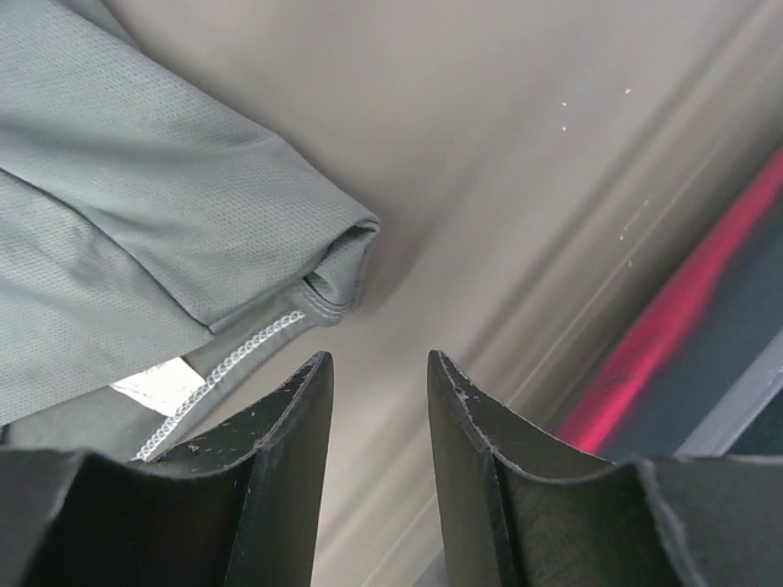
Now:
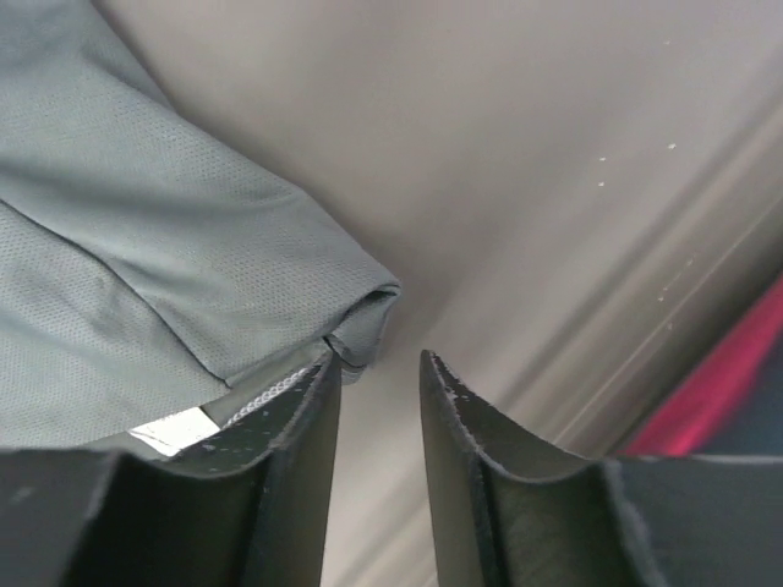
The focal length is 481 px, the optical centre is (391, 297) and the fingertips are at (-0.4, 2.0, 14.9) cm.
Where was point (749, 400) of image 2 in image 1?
[702, 322]
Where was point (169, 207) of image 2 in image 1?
[145, 152]
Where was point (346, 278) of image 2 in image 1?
[327, 213]
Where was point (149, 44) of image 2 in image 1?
out of view
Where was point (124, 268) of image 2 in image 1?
[100, 216]
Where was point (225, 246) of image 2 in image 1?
[205, 187]
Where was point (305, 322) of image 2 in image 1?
[288, 259]
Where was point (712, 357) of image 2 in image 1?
[669, 288]
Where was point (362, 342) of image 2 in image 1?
[343, 279]
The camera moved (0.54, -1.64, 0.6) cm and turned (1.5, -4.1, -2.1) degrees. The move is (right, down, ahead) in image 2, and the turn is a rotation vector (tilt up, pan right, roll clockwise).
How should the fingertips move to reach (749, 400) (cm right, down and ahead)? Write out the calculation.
In image 1: (702, 322)
Lens distortion: small
With the camera's turn undone = (702, 322) rotated by (-1.5, 4.1, 2.1) degrees = (753, 349)
Parallax in y = 349 - 400 = -51 px
Pixels from centre = 349 - 297 = 52 px
Depth = (focal length * move down - pixels from centre * move ahead) / parallax = (481 * (-1.64) - 52 * 0.6) / (-51) = (-788.84 - 31.2) / (-51) = -820.04 / (-51) = 16.1 cm
Right of the camera ~ 12.2 cm
Down from the camera ~ 3.5 cm
Offset = (right, down, depth) - fingertips = (12.2, 3.5, 16.1) - (-0.4, 2.0, 14.9) = (12.6, 1.5, 1.2) cm
Is that point where the fingertips would close? no
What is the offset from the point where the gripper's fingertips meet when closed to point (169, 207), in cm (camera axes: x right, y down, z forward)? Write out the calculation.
In image 1: (145, 152)
Lens distortion: small
With the camera's turn undone = (145, 152) rotated by (-1.5, 4.1, 2.1) degrees = (194, 162)
Parallax in y = 162 - 207 = -45 px
Pixels from centre = 162 - 297 = -135 px
Depth = (focal length * move down - pixels from centre * move ahead) / parallax = (481 * (-1.64) - (-135) * 0.6) / (-45) = (-788.84 - (-81)) / (-45) = -707.84 / (-45) = 15.7 cm
Right of the camera = (x - centre x) * depth / focal length = (169 - 391) * 15.7 / 481 = -7.2 cm
Down from the camera = (y - centre y) * depth / focal length = (207 - 297) * 15.7 / 481 = -2.9 cm
Offset = (right, down, depth) - fingertips = (-7.2, -2.9, 15.7) - (-0.4, 2.0, 14.9) = (-6.8, -4.9, 0.8) cm
Is that point where the fingertips would close? no
